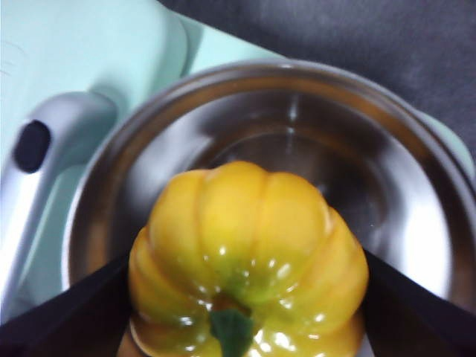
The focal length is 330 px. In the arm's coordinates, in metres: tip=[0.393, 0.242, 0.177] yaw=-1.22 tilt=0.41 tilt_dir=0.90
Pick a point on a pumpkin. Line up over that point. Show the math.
Pumpkin: at (248, 245)
Going straight down, the gripper lands at: (246, 258)
Offset right in the picture: about 0.009 m
Offset up in the picture: about 0.015 m
Picture right, in the arm's axes = (cos(yaw), sin(yaw)) = (cos(-1.22), sin(-1.22)) = (0.344, -0.939)
Picture up, in the arm's axes = (-sin(yaw), cos(yaw)) = (0.939, 0.344)
Move = offset right * picture right + offset up * picture up = 0.009 * (0.344, -0.939) + 0.015 * (0.939, 0.344) = (0.017, -0.003) m
New position = tip + move = (0.393, 0.242) + (0.017, -0.003) = (0.410, 0.239) m
Distance to move = sqrt(0.017^2 + (-0.003)^2) = 0.017 m
Already lined up (within 0.02 m)? 0.017 < 0.02, so yes
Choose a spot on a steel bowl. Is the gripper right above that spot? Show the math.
Steel bowl: at (298, 97)
Going straight down, the gripper lands at: (246, 258)
Offset right in the picture: about 0.015 m
Offset up in the picture: about 0.065 m
Picture right, in the arm's axes = (cos(yaw), sin(yaw)) = (cos(-1.22), sin(-1.22)) = (0.344, -0.939)
Picture up, in the arm's axes = (-sin(yaw), cos(yaw)) = (0.939, 0.344)
Move = offset right * picture right + offset up * picture up = 0.015 * (0.344, -0.939) + 0.065 * (0.939, 0.344) = (0.066, 0.008) m
New position = tip + move = (0.393, 0.242) + (0.066, 0.008) = (0.459, 0.250) m
Distance to move = sqrt(0.066^2 + 0.008^2) = 0.066 m
Lined up (within 0.02 m)? 0.066 >= 0.02, so no
